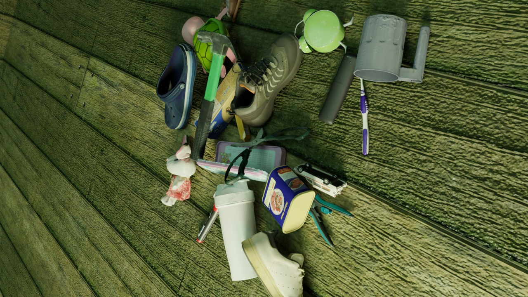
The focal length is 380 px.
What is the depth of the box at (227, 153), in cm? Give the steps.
Edge pixels: (197, 160), (275, 168)
Actual size across the view: about 18.5 cm
Size in pixels = sqrt((275 - 197)^2 + (168 - 160)^2) = 78 px
Depth = focal length * actual size / size in pixels = 380 * 18.5 / 78 = 90.1 cm
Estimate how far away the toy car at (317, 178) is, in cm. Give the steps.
Edge pixels: (294, 167), (342, 190)
Actual size across the view: about 11.0 cm
Size in pixels = sqrt((342 - 294)^2 + (190 - 167)^2) = 53 px
Depth = focal length * actual size / size in pixels = 380 * 11.0 / 53 = 78.9 cm
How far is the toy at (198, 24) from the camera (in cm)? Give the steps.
Edge pixels: (226, 7), (221, 77)
Actual size across the view: about 18.7 cm
Size in pixels = sqrt((226 - 221)^2 + (77 - 7)^2) = 70 px
Depth = focal length * actual size / size in pixels = 380 * 18.7 / 70 = 101.5 cm
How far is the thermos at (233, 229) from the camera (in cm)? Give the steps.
Edge pixels: (230, 185), (251, 279)
Actual size across the view: about 22.3 cm
Size in pixels = sqrt((251 - 230)^2 + (279 - 185)^2) = 96 px
Depth = focal length * actual size / size in pixels = 380 * 22.3 / 96 = 88.3 cm
